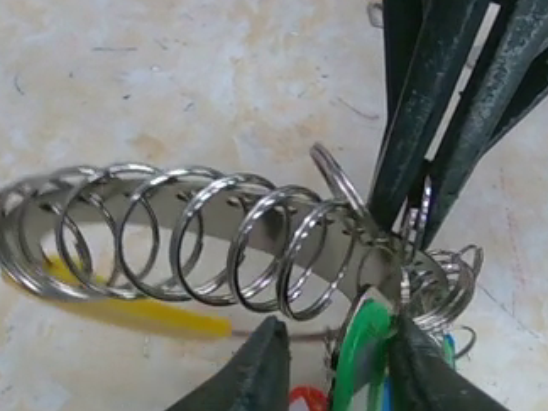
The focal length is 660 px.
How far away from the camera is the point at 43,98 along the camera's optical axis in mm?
365

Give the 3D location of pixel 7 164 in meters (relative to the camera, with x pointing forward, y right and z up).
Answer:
(0.337, -0.130, 0.019)

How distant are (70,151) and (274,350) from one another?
0.815 feet

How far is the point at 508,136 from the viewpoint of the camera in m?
0.354

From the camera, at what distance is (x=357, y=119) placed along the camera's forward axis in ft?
1.178

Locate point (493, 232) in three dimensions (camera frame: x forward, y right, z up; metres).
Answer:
(0.315, 0.107, -0.013)

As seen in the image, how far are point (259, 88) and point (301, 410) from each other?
0.183 m

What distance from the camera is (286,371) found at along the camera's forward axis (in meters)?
0.131

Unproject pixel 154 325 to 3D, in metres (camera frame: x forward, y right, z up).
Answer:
(0.286, -0.051, -0.052)

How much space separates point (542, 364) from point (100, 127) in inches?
9.65

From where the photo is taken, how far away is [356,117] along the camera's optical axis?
0.360 m

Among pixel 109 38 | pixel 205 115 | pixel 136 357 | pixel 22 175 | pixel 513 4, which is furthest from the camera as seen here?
pixel 109 38

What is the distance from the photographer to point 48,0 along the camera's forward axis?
413 millimetres

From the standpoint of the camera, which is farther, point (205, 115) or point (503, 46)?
point (205, 115)

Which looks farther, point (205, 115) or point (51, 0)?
point (51, 0)

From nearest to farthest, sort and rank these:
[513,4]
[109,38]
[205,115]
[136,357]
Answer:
[513,4] < [136,357] < [205,115] < [109,38]

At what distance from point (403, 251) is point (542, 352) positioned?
18.6 cm

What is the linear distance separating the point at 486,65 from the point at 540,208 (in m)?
0.235

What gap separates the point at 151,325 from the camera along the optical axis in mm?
286

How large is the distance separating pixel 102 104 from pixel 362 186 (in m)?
0.145

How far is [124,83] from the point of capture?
0.372 metres

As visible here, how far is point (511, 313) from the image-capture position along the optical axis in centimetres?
28.9

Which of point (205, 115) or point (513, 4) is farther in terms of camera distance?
point (205, 115)
